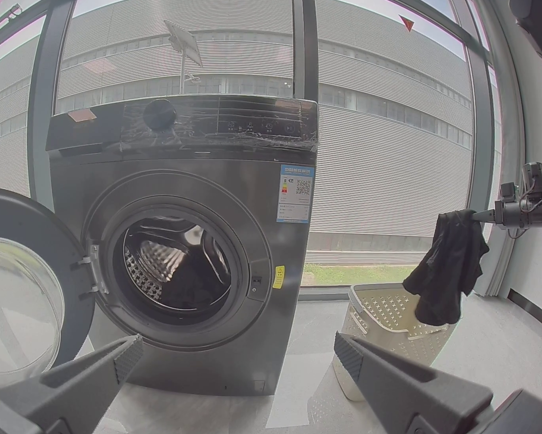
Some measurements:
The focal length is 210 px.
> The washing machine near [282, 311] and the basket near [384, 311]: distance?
538 mm
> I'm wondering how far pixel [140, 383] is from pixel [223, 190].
691 mm
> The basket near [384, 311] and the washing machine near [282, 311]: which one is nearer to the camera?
the washing machine
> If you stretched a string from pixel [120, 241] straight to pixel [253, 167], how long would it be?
337 mm
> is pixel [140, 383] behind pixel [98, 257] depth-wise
yes
